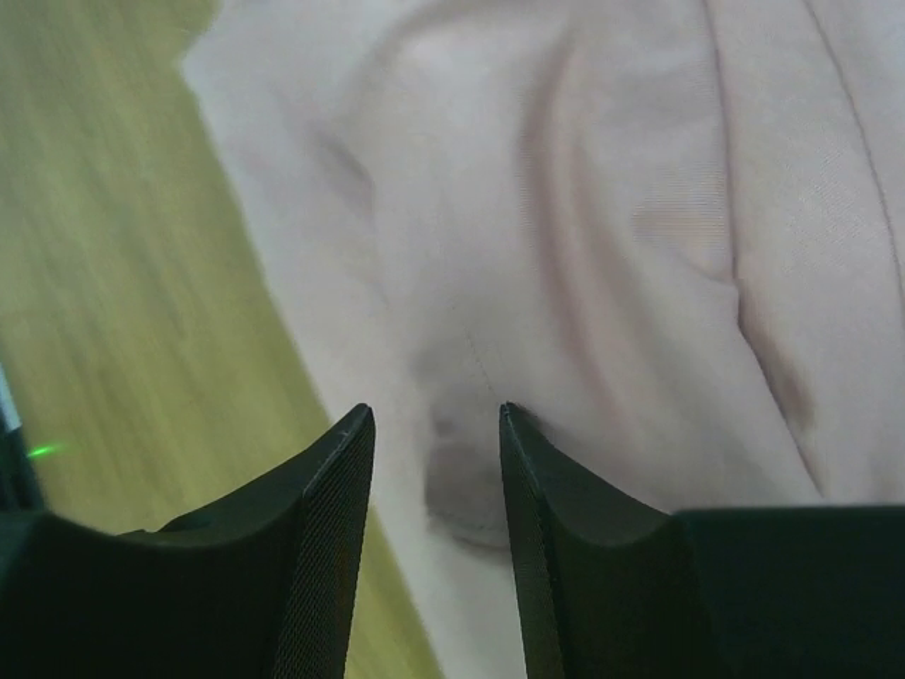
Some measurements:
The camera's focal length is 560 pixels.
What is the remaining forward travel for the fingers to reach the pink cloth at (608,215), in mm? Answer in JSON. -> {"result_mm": 37}
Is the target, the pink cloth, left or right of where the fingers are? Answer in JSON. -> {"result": "right"}
